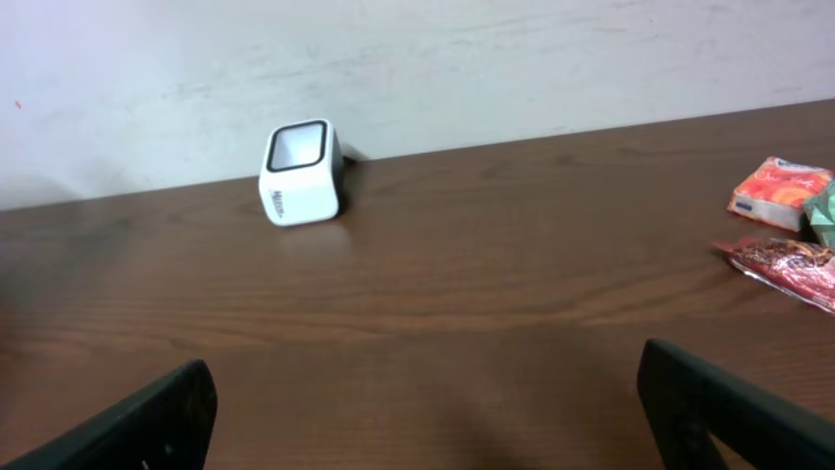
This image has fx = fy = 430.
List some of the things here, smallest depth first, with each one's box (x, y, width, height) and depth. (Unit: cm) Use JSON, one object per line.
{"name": "red shiny snack packet", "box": [715, 238, 120, 77], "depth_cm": 28.7}
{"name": "green packet", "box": [804, 180, 31, 67], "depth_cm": 30.4}
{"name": "orange and white packet", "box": [728, 157, 107, 74], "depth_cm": 34.8}
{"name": "white cube device", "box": [258, 119, 85, 107], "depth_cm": 47.1}

